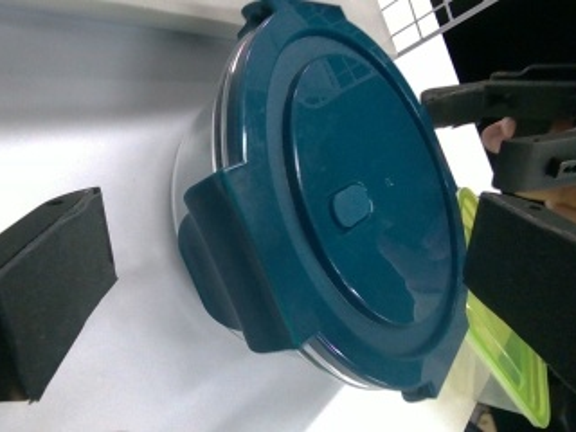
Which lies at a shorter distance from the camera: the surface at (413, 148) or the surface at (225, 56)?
surface at (413, 148)
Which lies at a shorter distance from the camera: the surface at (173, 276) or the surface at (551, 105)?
surface at (173, 276)
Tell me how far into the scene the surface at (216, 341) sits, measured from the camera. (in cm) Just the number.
16.2
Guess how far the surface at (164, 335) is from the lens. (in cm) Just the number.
14.6
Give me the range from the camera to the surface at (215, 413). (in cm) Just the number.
15.3
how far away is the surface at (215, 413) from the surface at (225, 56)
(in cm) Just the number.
17.5
